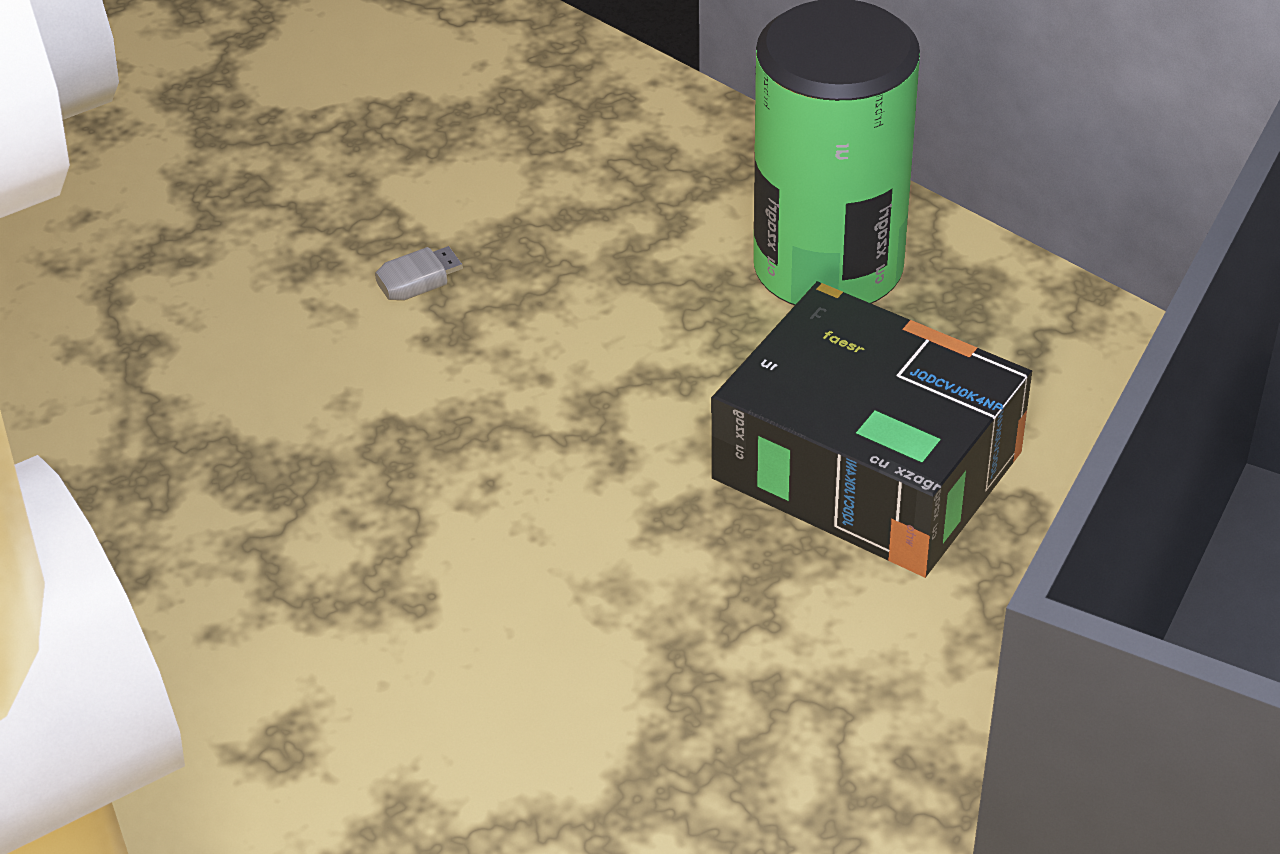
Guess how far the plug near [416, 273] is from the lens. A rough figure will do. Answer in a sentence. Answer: The camera is separated from the plug near [416, 273] by 101 centimetres.
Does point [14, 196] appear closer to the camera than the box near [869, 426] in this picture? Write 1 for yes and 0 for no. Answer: 1
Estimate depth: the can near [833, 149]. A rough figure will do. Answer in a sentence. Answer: The can near [833, 149] lies at roughly 93 centimetres from the camera.
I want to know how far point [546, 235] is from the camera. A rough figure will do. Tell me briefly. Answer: The distance between the lens and point [546, 235] is 104 centimetres.
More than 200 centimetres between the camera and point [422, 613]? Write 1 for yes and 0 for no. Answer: 0
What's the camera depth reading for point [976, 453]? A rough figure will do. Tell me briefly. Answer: The depth of point [976, 453] is 89 centimetres.
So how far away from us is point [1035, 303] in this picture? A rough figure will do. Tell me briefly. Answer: The distance from the camera to point [1035, 303] is 100 centimetres.
